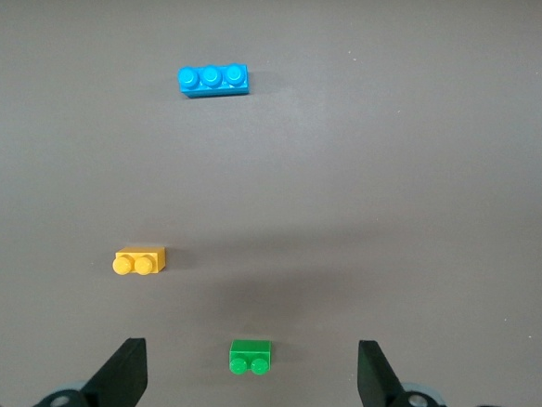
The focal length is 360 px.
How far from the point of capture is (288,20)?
529 millimetres

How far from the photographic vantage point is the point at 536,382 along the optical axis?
1.958 ft

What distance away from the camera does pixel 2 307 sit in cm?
58.5

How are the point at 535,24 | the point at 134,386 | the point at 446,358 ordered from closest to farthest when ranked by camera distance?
the point at 134,386 → the point at 535,24 → the point at 446,358

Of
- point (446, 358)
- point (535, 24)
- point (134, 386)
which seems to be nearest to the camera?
point (134, 386)

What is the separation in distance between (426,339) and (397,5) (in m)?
0.526

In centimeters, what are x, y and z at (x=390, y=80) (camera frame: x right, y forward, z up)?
(17.9, 53.9, 18.4)

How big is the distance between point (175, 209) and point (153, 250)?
0.233ft

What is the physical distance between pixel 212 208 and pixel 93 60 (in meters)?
0.280

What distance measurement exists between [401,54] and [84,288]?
2.014 feet

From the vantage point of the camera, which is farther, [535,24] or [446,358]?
[446,358]

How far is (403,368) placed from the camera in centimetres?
59.5

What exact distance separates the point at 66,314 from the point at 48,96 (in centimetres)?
34.5

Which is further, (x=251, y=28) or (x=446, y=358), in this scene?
(x=446, y=358)

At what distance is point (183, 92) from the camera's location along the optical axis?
0.514 metres

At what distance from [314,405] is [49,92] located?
2.154 ft

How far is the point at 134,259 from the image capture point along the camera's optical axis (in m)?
0.533

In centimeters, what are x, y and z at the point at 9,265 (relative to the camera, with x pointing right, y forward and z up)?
(-41.9, 57.7, -9.9)

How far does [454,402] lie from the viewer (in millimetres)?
603

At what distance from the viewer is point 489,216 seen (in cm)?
56.2

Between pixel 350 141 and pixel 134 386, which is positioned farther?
pixel 350 141

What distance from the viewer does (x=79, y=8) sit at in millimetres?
528

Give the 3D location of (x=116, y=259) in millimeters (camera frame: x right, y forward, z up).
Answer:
(-225, 523, -82)
